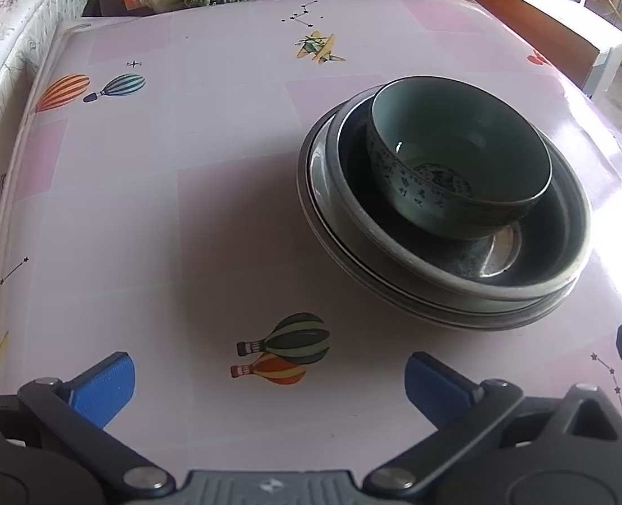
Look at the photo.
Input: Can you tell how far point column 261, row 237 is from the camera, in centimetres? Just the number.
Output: 26.6
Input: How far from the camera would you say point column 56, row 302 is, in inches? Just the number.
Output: 9.0
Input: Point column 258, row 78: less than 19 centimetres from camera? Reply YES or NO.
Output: NO
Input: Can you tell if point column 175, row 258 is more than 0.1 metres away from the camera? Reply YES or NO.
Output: YES
